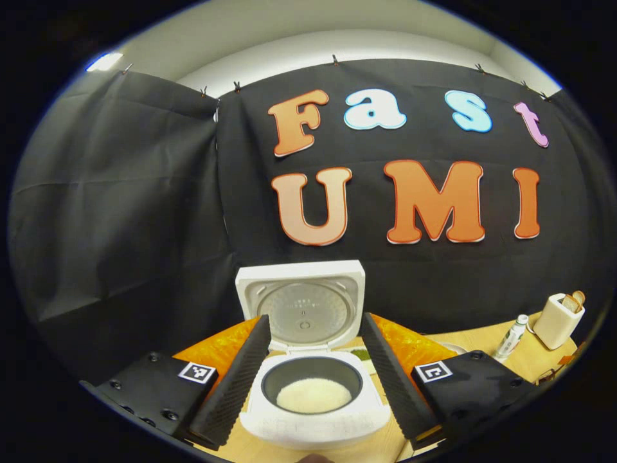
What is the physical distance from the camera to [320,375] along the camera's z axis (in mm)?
384

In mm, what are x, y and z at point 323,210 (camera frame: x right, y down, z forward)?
(55, -86, 742)

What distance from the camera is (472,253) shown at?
53.3 cm

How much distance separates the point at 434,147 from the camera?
0.54 meters

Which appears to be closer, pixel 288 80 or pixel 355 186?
pixel 355 186

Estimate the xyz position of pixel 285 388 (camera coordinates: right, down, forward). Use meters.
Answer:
(-0.059, 0.421, 0.349)

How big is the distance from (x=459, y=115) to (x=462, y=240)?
1.720 feet

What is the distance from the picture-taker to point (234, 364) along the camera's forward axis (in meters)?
0.08

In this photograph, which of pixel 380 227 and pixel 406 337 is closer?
pixel 406 337

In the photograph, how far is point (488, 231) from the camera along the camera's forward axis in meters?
0.50

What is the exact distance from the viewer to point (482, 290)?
0.53 metres

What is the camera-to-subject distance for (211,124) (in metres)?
0.88

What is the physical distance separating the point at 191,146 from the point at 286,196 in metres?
0.53

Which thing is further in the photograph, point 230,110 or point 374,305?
point 230,110

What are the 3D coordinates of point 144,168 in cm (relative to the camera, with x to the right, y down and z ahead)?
(-60.9, -26.5, 54.7)

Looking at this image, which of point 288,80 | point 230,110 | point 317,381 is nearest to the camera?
point 317,381

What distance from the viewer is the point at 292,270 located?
1.146 ft

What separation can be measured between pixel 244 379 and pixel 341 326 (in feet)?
1.10

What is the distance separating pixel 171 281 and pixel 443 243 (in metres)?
0.97

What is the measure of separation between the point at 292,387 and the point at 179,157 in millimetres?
992

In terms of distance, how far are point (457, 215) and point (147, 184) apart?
1.08 meters

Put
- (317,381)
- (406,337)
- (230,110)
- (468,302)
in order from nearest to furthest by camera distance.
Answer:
(406,337), (317,381), (468,302), (230,110)

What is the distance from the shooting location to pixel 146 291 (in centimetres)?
52.0
